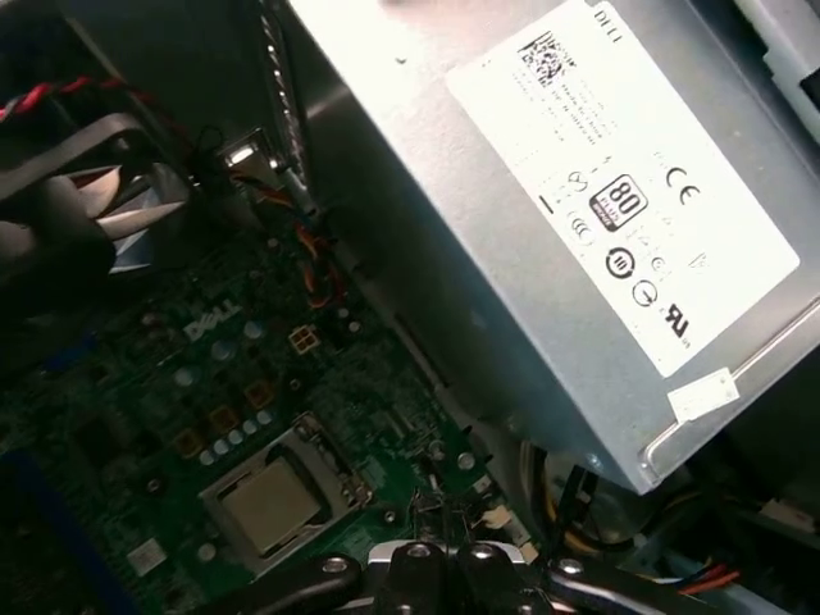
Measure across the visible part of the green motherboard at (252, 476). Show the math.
Real size ≈ 16.4 cm
Endpoints: (113, 578), (412, 359)
Size in pixels = sqrt((412 - 113)^2 + (578 - 359)^2) = 371 px
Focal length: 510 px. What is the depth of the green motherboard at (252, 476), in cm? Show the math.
Depth = focal length * real size / size in pixels = 510 * 16.4 / 371 = 22.5 cm
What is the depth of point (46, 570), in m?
0.193
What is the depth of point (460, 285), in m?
0.125
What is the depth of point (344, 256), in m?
0.253
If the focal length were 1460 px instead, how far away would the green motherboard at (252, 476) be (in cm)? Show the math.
Depth = focal length * real size / size in pixels = 1460 * 16.4 / 371 = 64.5 cm
